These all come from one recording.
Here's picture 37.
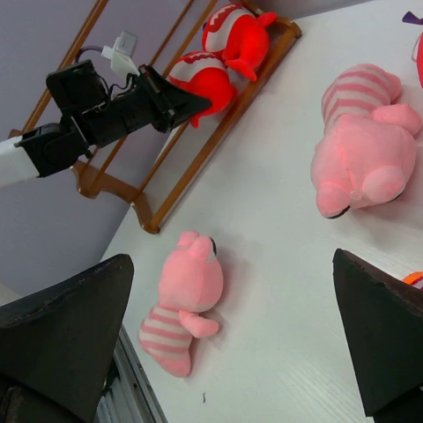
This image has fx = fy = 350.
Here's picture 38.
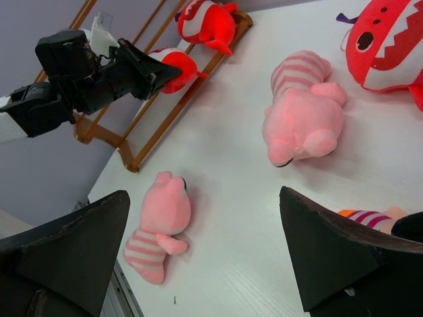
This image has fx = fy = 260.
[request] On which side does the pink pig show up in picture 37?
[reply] right
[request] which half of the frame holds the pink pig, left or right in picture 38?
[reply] right
